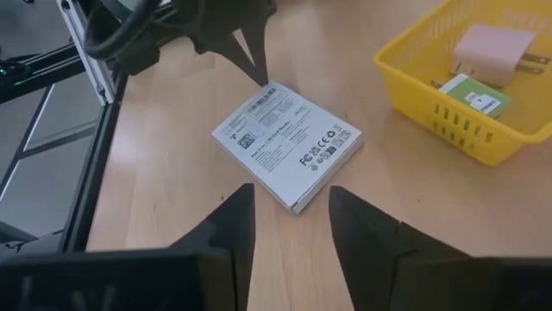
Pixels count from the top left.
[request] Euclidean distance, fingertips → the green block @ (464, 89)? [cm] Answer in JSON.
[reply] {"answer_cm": 15.8}
